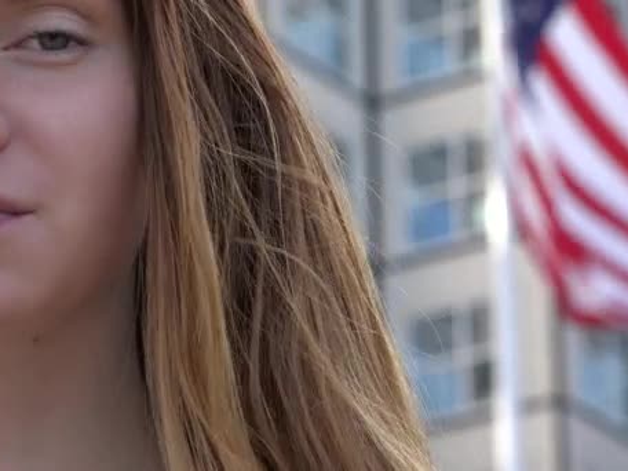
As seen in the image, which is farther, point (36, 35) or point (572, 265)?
point (572, 265)

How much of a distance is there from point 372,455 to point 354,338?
0.33ft

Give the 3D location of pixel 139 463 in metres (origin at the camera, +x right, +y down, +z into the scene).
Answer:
(-0.12, 0.16, 1.99)

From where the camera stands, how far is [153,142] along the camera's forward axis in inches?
78.6

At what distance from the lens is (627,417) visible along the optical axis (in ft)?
101

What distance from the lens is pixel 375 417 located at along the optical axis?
2.04m

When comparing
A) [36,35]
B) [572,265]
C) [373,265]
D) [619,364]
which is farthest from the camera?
[619,364]

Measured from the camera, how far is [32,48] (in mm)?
1913

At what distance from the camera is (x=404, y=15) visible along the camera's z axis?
32862 mm

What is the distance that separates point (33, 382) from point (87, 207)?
131mm

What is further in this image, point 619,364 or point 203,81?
point 619,364

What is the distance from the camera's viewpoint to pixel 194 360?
1.96m

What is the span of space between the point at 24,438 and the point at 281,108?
13.4 inches

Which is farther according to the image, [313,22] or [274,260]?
[313,22]

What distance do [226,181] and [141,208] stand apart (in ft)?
0.26

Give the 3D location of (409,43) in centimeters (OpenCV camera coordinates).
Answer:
(111, -223, 3249)

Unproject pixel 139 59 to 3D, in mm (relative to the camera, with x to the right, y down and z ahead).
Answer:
(-125, -126, 2010)

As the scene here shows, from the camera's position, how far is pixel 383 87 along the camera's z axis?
32.1 m

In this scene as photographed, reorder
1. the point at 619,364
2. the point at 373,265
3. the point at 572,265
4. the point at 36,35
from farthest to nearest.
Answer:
the point at 619,364
the point at 572,265
the point at 373,265
the point at 36,35

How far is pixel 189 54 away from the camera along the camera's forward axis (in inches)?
80.8

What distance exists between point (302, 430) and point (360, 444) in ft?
0.14

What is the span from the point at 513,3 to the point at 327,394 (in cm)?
1204

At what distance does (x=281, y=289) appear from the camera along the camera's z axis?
206 centimetres
